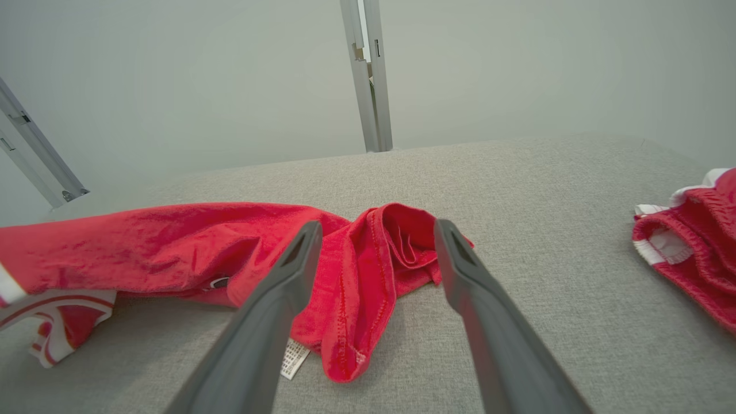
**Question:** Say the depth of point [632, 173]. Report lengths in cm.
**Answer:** 31.8 centimeters.

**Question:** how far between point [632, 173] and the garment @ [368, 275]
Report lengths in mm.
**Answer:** 339 millimeters.

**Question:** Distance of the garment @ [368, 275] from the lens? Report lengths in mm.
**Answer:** 200 millimeters.

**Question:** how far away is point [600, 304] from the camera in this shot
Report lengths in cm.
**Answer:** 19.6 centimeters.

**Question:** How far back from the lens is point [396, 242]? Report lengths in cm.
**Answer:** 21.5 centimeters.

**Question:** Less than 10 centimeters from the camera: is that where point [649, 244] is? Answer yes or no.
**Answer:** No.

